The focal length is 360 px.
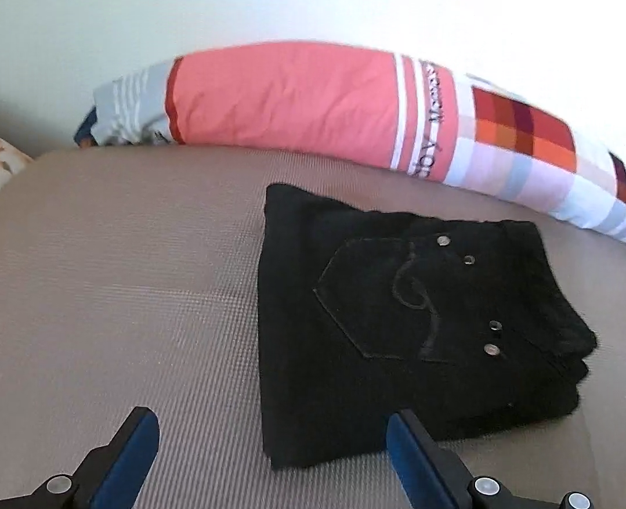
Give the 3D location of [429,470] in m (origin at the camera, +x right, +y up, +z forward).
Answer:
(0.031, -0.053, 0.076)

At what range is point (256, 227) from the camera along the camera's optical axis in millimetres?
338

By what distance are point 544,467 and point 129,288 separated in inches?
13.83

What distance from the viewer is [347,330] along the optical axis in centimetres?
23.2

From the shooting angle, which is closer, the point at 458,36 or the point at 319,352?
the point at 319,352

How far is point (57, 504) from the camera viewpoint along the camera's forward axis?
48 mm

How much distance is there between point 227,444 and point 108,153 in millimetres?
439

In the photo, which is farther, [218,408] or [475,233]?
[475,233]

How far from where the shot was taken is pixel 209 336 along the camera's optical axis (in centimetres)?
24.0

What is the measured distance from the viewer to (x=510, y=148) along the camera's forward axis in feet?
1.312

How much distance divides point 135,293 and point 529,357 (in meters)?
0.306

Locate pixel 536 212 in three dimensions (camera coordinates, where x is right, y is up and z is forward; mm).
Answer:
(341, 78, 469)

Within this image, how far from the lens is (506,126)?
395 millimetres

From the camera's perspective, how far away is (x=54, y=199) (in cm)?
35.1

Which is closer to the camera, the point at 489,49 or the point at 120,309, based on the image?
the point at 120,309

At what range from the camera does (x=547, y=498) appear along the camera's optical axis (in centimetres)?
16.7

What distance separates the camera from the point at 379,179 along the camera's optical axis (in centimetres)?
44.2

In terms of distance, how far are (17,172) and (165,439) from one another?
49.2cm

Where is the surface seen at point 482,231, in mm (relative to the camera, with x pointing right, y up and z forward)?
(155, 26, 302)

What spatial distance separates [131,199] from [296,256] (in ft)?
0.706

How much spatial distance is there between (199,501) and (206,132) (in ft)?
1.401

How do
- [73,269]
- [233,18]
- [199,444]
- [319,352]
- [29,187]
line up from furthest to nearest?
[233,18], [29,187], [73,269], [319,352], [199,444]

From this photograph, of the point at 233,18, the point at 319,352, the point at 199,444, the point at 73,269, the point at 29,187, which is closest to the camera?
the point at 199,444
